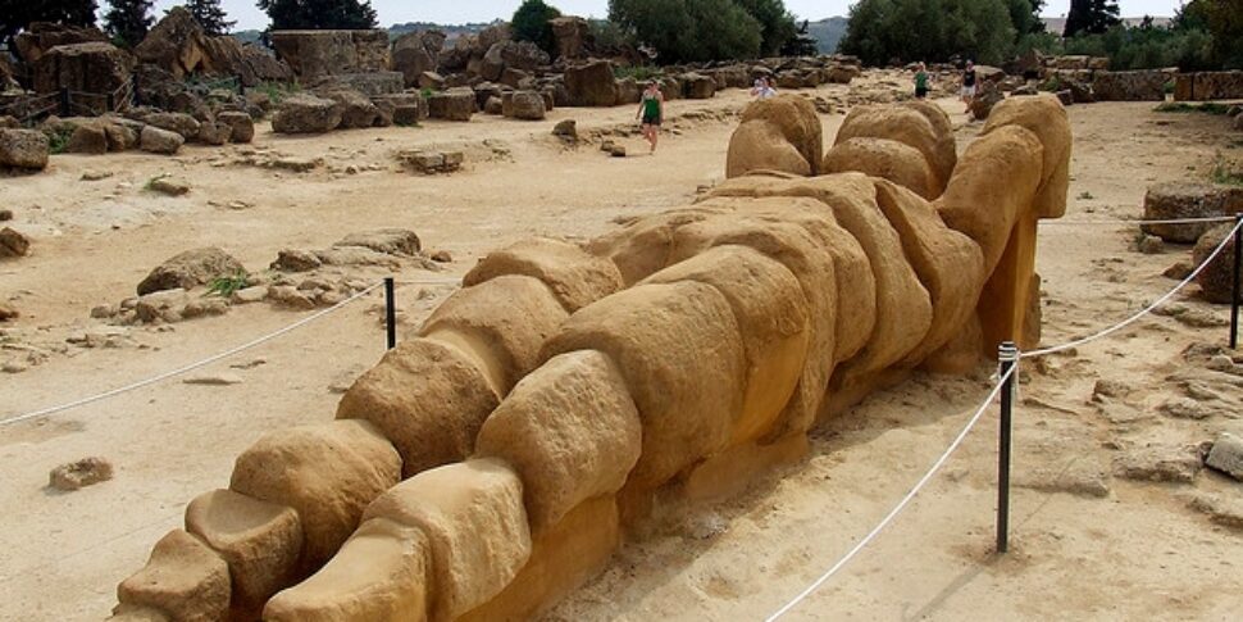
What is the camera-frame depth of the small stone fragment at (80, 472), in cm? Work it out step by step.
Edge pixels: (48, 484), (113, 465)
Physical span across the line of sight ≈ 35.9 cm
Apparent span = √((113 - 48)² + (484 - 465)²) = 68 px
Focal length ≈ 1240 px
Depth = focal length · physical span / apparent span = 1240 · 35.9 / 68 = 654.6 cm
